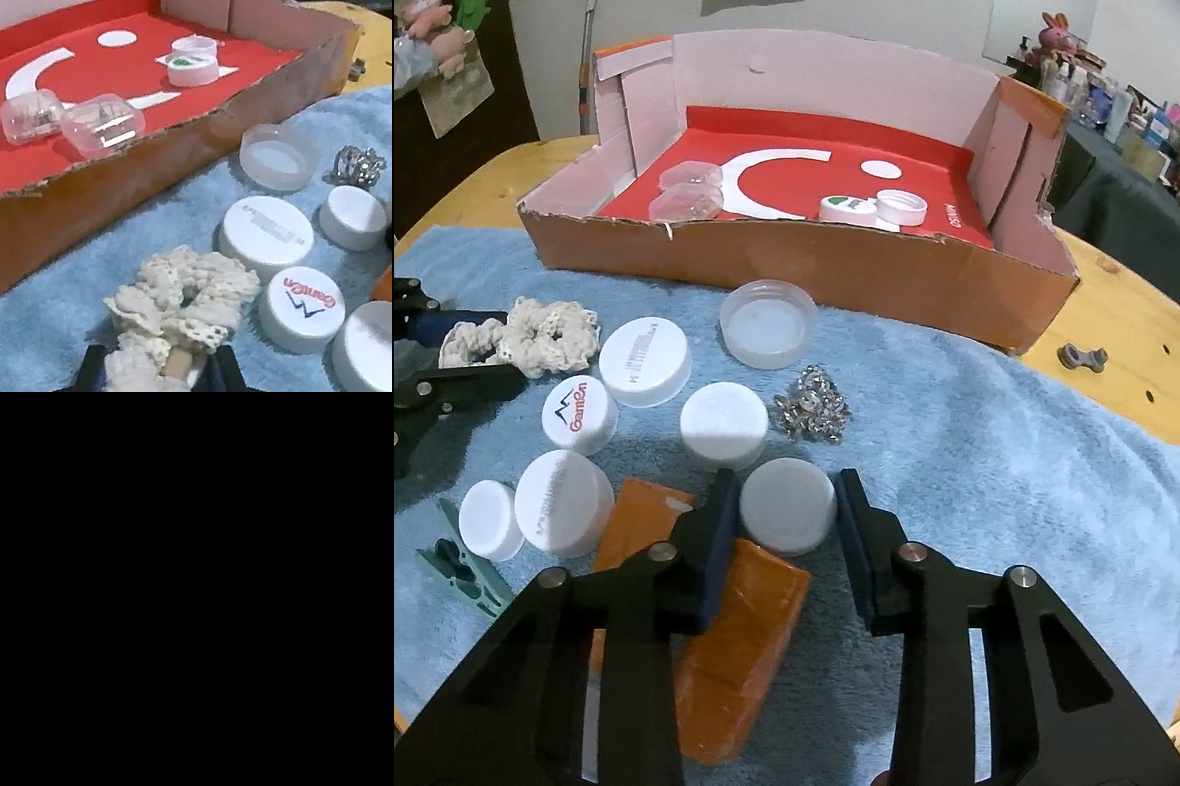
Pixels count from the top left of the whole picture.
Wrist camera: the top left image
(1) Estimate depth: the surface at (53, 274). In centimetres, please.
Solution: That's 14.7 cm.
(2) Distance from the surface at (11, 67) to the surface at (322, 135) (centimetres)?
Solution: 22.1 cm
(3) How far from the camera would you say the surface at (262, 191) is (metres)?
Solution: About 0.191 m.
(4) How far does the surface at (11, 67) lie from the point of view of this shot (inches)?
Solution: That's 10.6 in.
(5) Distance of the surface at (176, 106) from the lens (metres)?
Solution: Close to 0.220 m.
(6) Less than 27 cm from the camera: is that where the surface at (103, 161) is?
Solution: yes
